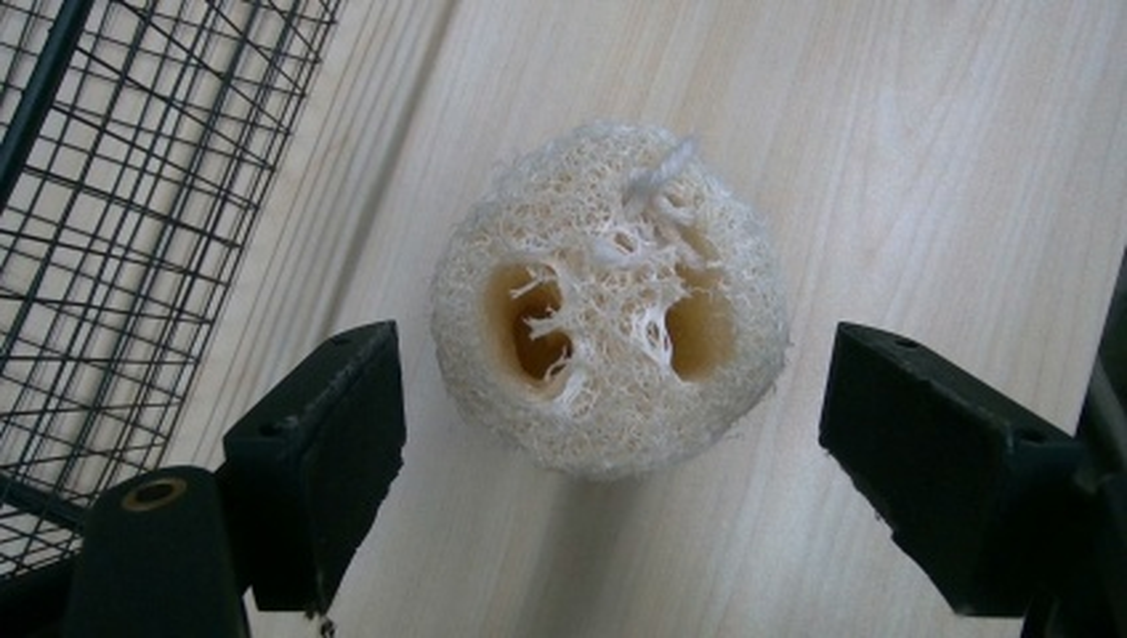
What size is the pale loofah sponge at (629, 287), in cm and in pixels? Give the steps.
Physical span ~ 5.8 cm
Edges: (478, 424), (731, 196)
Apparent span = sqrt((731 - 478)**2 + (424 - 196)**2) = 341 px
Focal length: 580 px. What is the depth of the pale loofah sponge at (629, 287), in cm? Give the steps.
Depth = focal length * physical span / apparent span = 580 * 5.8 / 341 = 9.9 cm
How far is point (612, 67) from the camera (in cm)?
18.2
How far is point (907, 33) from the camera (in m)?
0.18
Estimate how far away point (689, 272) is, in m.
0.10
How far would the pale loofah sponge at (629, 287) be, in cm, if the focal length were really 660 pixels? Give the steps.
Depth = focal length * physical span / apparent span = 660 * 5.8 / 341 = 11.2 cm
